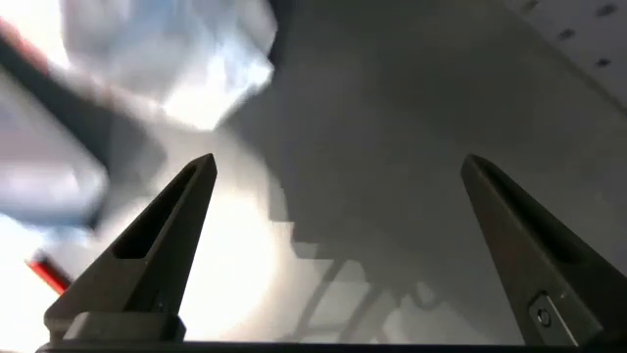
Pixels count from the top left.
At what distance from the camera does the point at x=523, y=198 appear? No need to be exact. 94 millimetres
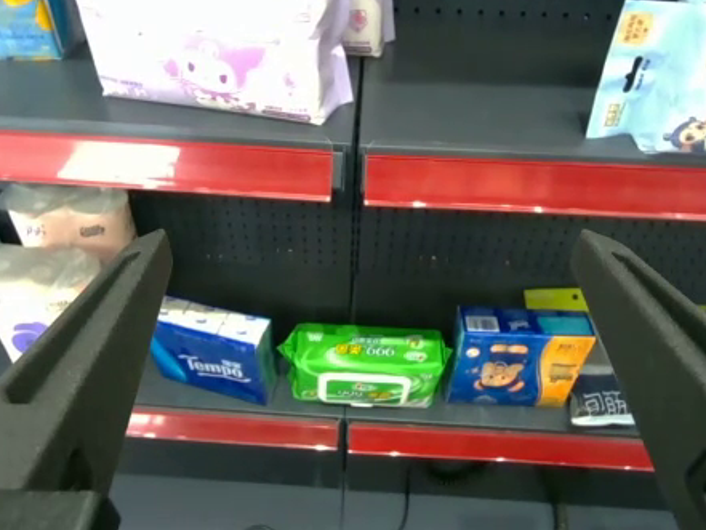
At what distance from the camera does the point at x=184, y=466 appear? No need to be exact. 961 millimetres
